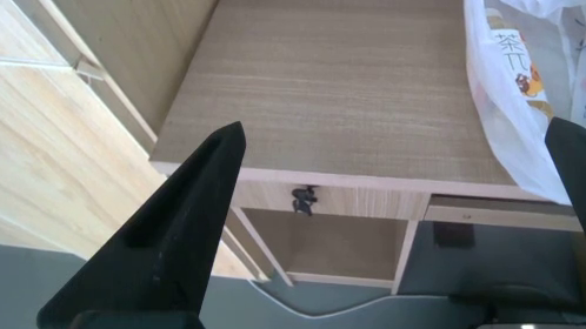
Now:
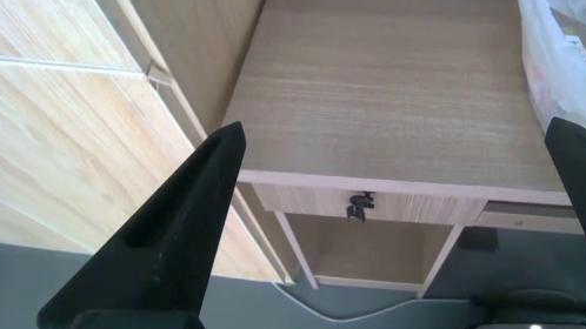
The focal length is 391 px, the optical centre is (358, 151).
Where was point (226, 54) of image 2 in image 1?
[173, 50]
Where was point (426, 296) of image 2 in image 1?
[400, 293]
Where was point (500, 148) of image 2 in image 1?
[439, 141]
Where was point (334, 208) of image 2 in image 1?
[282, 202]
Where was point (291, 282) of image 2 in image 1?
[266, 279]
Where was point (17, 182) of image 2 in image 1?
out of view
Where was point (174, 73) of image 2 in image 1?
[107, 67]
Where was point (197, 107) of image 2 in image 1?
[137, 102]
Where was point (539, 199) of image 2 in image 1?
[475, 191]
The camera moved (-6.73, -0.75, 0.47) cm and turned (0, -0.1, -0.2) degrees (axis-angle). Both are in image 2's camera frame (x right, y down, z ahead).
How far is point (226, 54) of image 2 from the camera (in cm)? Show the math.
In image 1: (173, 50)
Lens distortion: small
Without the rotation = (173, 50) rotated by (0, 0.1, 0.2) degrees = (174, 49)
Parallax in x = 174 - 226 = -52 px
Pixels from centre = 174 - 358 = -184 px
Depth = (focal length × move right - pixels from centre × move ahead) / parallax = (391 × (-6.73) - (-184) × 0.47) / (-52) = (-2631.43 - (-86.48)) / (-52) = -2544.95 / (-52) = 48.9 cm
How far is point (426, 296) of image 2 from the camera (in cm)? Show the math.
In image 1: (400, 293)
Lens distortion: small
Without the rotation = (400, 293) rotated by (0, 0.1, 0.2) degrees = (400, 293)
Parallax in x = 400 - 426 = -26 px
Pixels from centre = 400 - 358 = 42 px
Depth = (focal length × move right - pixels from centre × move ahead) / parallax = (391 × (-6.73) - 42 × 0.47) / (-26) = (-2631.43 - 19.74) / (-26) = -2651.17 / (-26) = 102.0 cm
